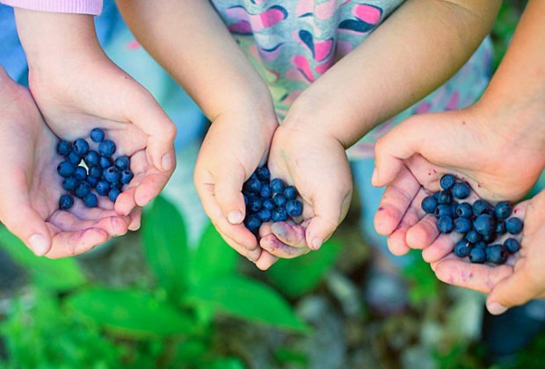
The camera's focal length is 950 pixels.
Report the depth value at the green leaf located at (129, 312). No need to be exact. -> It's roughly 82 cm from the lens.
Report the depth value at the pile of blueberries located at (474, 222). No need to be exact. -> It's roughly 62 cm from the lens.
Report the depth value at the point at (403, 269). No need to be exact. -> It's roughly 93 cm from the lens.
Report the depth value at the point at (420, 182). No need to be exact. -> It's roughly 64 cm from the lens.
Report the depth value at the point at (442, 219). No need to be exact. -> It's roughly 62 cm from the lens.
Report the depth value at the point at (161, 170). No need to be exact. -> It's roughly 60 cm from the lens.
